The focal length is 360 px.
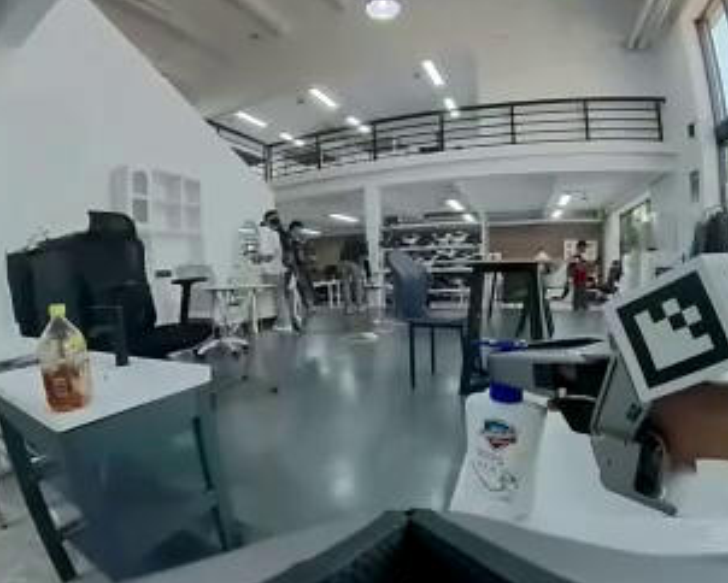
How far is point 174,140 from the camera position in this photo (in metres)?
3.887

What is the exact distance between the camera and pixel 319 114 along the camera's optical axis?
830.0cm

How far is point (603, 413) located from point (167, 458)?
913 millimetres

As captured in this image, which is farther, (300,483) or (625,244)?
(625,244)

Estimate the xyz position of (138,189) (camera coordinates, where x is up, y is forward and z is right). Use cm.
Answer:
(105.0, 334.9, -225.5)

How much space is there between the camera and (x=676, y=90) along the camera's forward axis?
3933mm

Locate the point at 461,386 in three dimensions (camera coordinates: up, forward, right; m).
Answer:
(-0.519, 1.885, 0.530)

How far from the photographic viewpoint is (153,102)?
3593mm

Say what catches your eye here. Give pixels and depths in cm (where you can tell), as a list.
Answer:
- white counter [712,536]
- white bottle [505,463]: 27.9 cm

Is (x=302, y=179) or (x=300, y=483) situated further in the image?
(x=302, y=179)

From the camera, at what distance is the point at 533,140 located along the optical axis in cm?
550.7

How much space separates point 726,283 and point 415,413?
5.645 ft

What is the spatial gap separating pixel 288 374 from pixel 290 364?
28.8 centimetres

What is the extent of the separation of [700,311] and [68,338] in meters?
0.868

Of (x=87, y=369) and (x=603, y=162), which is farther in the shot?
(x=603, y=162)

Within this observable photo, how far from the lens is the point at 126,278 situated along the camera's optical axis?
1999mm

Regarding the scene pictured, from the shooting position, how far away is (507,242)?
688.0cm

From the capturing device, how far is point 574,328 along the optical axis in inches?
149.50
